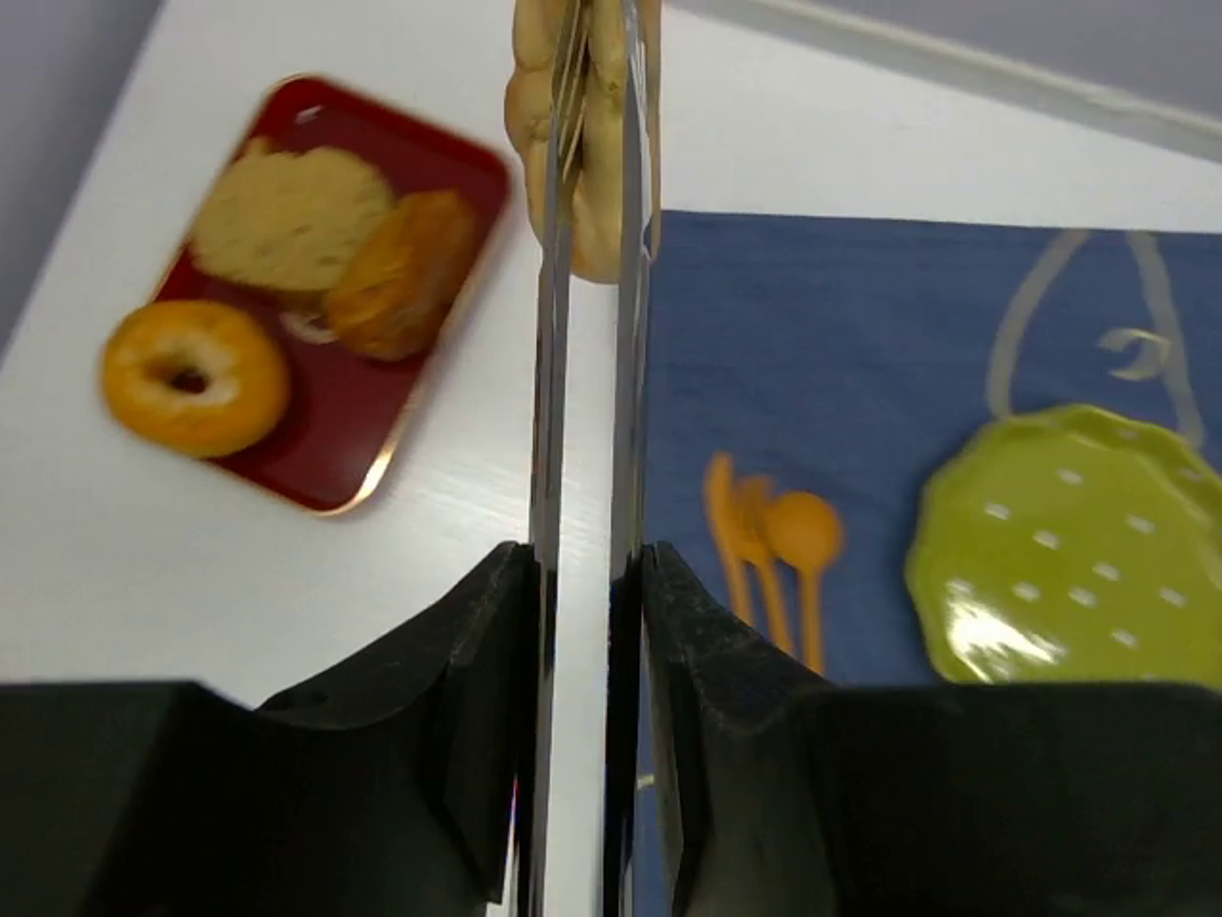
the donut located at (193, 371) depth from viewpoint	40.4 cm
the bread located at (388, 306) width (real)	5.3 cm
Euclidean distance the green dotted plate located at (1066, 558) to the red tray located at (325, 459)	42.3 cm
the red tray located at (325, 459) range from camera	42.6 cm
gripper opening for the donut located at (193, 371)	9.5 cm
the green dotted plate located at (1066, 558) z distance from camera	41.6 cm
